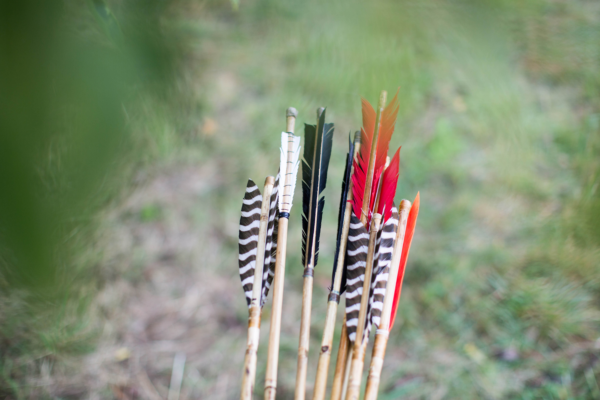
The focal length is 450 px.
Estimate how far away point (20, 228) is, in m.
0.247
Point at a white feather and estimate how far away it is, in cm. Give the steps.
Location: (284, 170)
Edges: (284, 211), (291, 133)
Apparent size = sqrt((291 - 284)^2 + (211 - 133)^2) = 78 px
True size: about 6.2 cm
Distance from the camera = focal length * true size / apparent size = 450 * 6.2 / 78 = 35.8 cm
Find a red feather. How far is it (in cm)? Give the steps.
Location: (404, 257)
Edges: (389, 331), (417, 192)
Apparent size = sqrt((417 - 389)^2 + (331 - 192)^2) = 142 px
True size: about 11.3 cm
Distance from the camera = focal length * true size / apparent size = 450 * 11.3 / 142 = 35.8 cm
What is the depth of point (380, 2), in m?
0.452
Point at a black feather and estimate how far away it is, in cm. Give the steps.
Location: (315, 183)
Edges: (306, 265), (323, 111)
Apparent size = sqrt((323 - 306)^2 + (265 - 111)^2) = 155 px
True size: about 12.8 cm
Distance from the camera = focal length * true size / apparent size = 450 * 12.8 / 155 = 37.2 cm
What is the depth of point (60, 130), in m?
0.260
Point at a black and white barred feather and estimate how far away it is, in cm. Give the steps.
Location: (271, 242)
Edges: (261, 306), (278, 171)
Apparent size = sqrt((278 - 261)^2 + (306 - 171)^2) = 136 px
True size: about 10.6 cm
Distance from the camera = focal length * true size / apparent size = 450 * 10.6 / 136 = 35.1 cm
